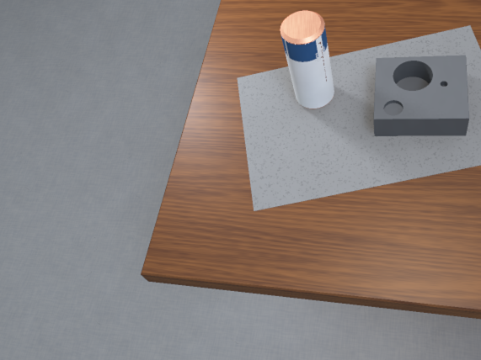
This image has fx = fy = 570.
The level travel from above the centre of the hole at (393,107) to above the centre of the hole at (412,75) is 5.5 cm.
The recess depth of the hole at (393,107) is 0.6 cm.
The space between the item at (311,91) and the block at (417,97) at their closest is 5.6 cm.
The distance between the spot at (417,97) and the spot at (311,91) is 13.3 cm.
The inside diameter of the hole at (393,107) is 2.3 cm.
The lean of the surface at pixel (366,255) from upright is 90 degrees.
